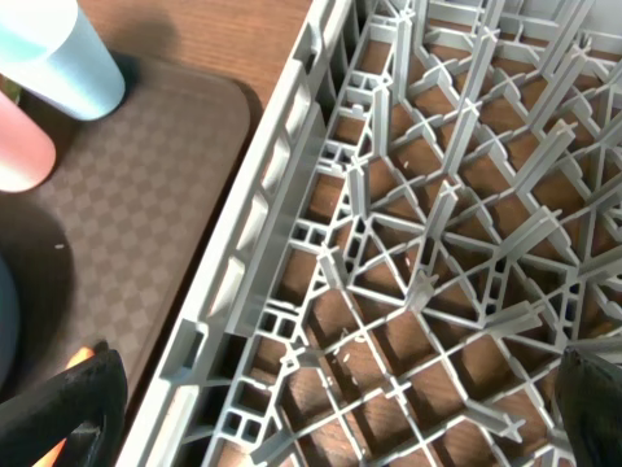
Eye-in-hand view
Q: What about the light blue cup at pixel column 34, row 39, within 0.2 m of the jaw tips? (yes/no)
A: No.
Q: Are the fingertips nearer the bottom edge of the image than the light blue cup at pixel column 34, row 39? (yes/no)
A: Yes.
